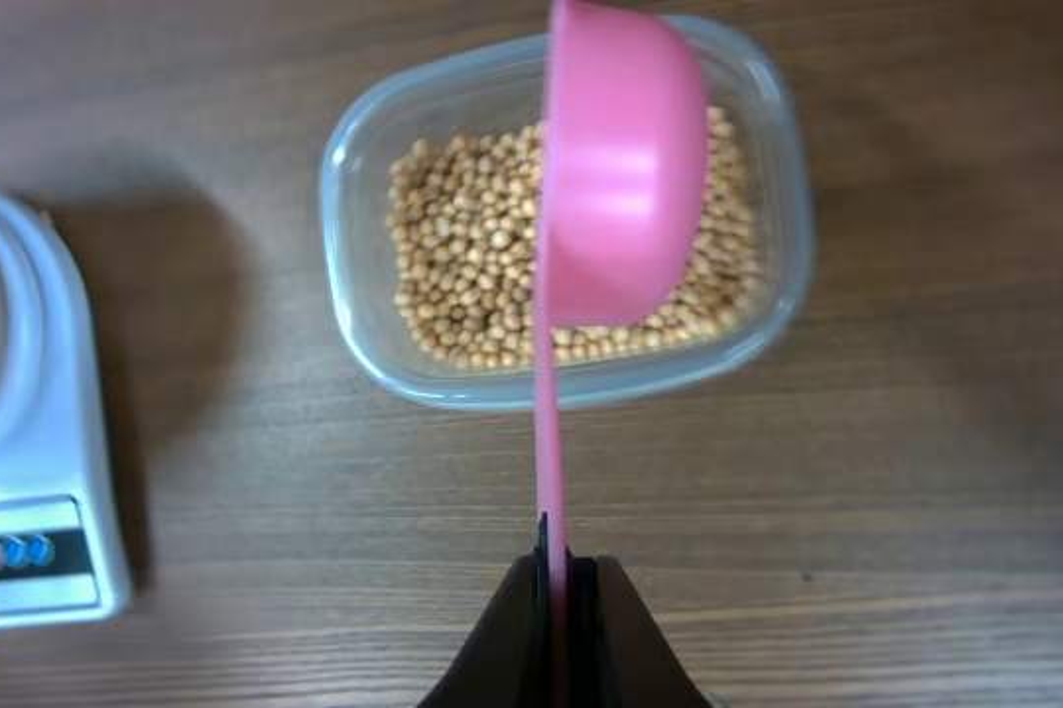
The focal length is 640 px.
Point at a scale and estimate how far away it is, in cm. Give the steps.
Location: (34, 551)
Edge pixels: (38, 215), (38, 624)
Span in pixels = 624 - 215 = 409 px
Actual span: about 19.7 cm
Depth = focal length * actual span / span in pixels = 640 * 19.7 / 409 = 30.8 cm
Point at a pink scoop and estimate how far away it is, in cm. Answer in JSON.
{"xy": [625, 101], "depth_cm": 9.8}
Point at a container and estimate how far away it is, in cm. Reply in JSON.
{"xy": [467, 95], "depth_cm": 22.1}
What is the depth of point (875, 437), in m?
0.26
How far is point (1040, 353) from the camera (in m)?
0.25
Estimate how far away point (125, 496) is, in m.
0.31
